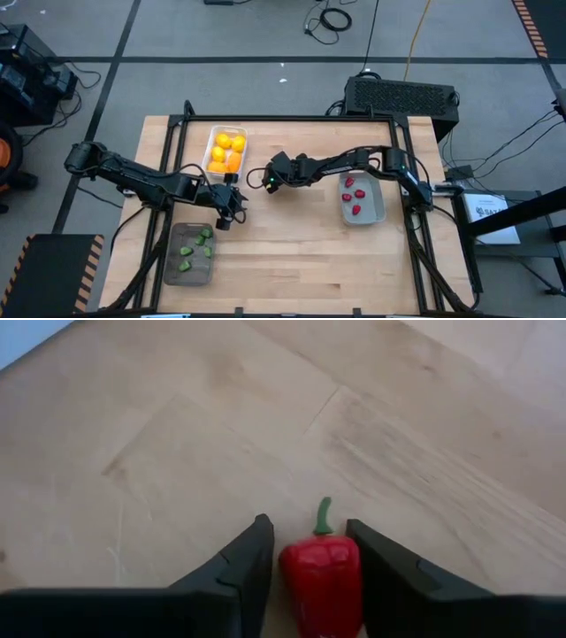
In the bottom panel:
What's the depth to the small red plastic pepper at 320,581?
3.2 inches or so.
